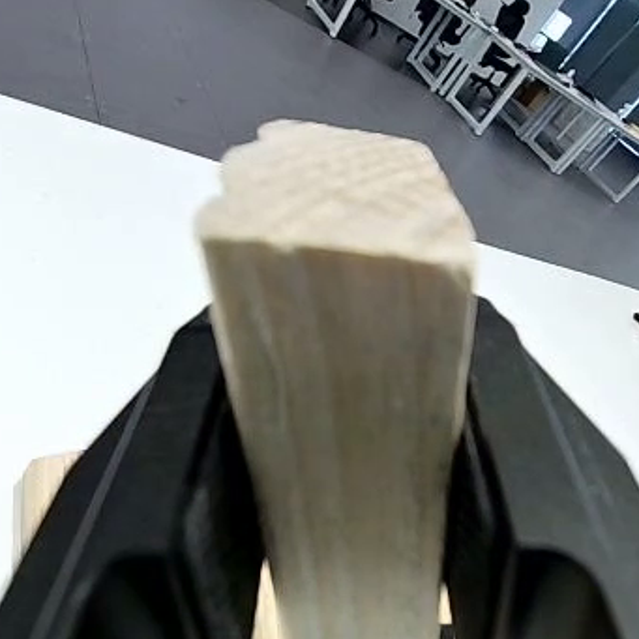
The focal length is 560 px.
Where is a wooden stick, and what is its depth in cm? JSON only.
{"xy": [336, 493], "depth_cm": 6.5}
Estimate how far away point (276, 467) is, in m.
0.064
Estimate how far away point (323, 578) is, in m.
0.073
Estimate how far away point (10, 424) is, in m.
0.248
